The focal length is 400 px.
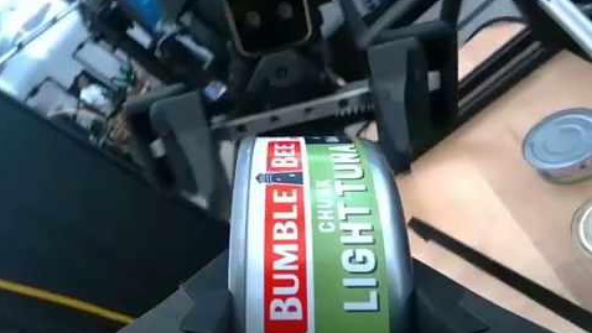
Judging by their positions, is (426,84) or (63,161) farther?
(63,161)

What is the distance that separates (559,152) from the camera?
46.6 cm

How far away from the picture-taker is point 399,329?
74 mm

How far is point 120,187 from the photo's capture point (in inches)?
66.87

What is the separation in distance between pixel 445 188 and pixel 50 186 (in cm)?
150.0

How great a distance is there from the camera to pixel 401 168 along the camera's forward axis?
17.6cm

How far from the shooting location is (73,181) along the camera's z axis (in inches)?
62.18

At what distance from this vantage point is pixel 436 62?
22.7 centimetres

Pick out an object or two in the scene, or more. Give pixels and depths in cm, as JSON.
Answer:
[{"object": "green-labelled tuna tin", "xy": [318, 223], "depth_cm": 8.6}, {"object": "curved label wall", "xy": [312, 271], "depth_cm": 7.9}]

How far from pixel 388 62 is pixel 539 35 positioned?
1.672ft

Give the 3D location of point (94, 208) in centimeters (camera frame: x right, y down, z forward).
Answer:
(-84.4, 17.6, 163.0)

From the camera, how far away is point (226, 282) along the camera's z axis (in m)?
0.076

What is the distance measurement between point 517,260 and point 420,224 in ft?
0.603

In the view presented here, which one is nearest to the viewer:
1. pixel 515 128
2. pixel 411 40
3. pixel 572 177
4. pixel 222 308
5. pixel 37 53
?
pixel 222 308

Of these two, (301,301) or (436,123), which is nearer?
(301,301)

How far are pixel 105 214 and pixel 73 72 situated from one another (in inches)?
100.33

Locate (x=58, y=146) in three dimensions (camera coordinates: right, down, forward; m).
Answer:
(-0.942, -0.079, 1.547)

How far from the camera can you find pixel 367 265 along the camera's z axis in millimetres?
80
